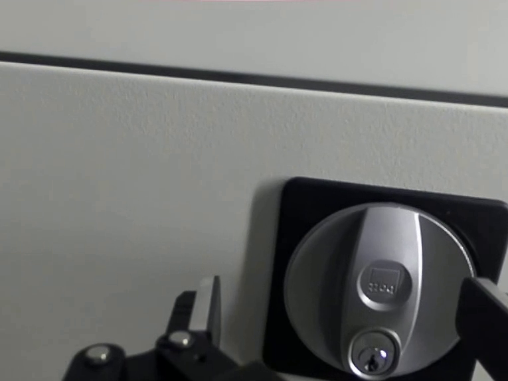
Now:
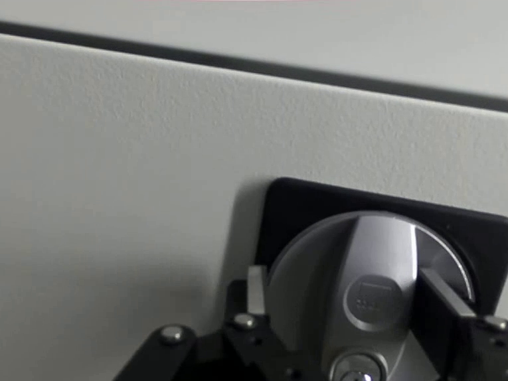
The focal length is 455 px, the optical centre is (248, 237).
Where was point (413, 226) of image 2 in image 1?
[416, 214]
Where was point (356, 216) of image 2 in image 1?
[364, 207]
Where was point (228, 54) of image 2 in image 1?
[240, 70]
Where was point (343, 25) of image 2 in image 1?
[343, 38]
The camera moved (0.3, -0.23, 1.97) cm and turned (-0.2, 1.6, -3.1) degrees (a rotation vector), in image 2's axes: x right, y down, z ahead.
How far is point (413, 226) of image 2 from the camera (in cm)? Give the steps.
In image 1: (416, 214)
Lens distortion: small
With the camera's turn undone = (416, 214) rotated by (0.2, -1.6, 3.1) degrees = (403, 221)
Shift in x = 403 - 413 = -10 px
Pixels from centre = 403 - 248 = 155 px
Depth = (focal length * move right - pixels from centre * move ahead) / shift = (455 * 0.3 - 155 * 1.97) / (-10) = (136.5 - 305.35) / (-10) = -168.85 / (-10) = 16.9 cm
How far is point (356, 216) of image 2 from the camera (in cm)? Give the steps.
In image 1: (364, 207)
Lens distortion: small
With the camera's turn undone = (364, 207) rotated by (0.2, -1.6, 3.1) degrees = (352, 212)
Shift in x = 352 - 356 = -4 px, too small to triangulate
Depth by eye ~ 16.8 cm
